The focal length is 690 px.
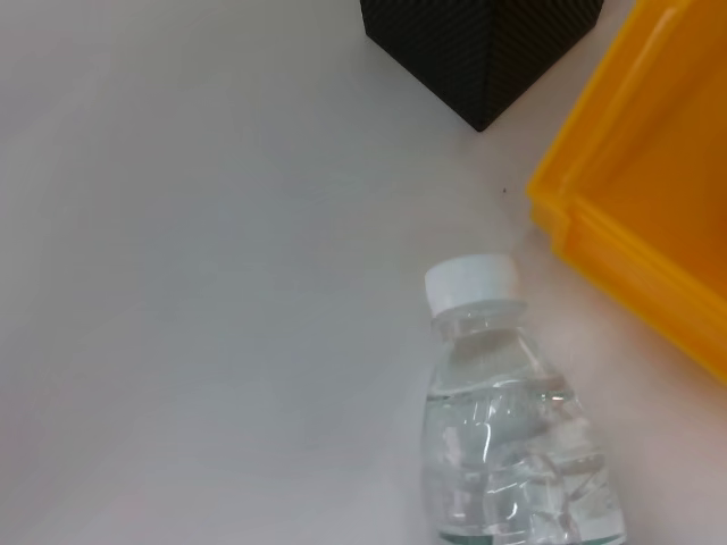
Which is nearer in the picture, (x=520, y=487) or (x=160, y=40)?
(x=520, y=487)

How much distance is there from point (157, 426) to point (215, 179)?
10.4 centimetres

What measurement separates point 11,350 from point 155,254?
69mm

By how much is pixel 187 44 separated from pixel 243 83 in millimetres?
34

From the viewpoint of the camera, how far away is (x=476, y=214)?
28.1 centimetres

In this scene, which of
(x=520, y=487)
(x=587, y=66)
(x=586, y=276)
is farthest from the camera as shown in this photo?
(x=587, y=66)

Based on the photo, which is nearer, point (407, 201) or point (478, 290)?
point (478, 290)

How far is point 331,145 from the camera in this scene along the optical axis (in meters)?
0.295

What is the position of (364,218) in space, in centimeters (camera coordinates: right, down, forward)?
(-0.3, -2.3, 28.5)

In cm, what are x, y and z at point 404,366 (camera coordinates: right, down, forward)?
(1.3, 3.6, 26.8)

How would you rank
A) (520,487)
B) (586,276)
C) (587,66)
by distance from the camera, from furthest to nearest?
(587,66), (586,276), (520,487)

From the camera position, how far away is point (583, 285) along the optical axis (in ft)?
0.885

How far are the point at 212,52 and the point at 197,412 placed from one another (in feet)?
0.524

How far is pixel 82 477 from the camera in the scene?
0.878ft

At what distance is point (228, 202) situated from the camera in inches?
11.51

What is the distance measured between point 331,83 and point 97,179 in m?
0.110

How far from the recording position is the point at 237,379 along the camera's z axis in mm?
272

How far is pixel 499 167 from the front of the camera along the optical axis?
0.937 feet

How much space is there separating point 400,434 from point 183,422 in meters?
0.085

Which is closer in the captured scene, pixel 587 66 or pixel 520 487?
pixel 520 487

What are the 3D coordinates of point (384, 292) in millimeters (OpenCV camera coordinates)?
(5, 7, 276)

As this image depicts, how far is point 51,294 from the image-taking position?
289 millimetres

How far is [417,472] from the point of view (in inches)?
10.11
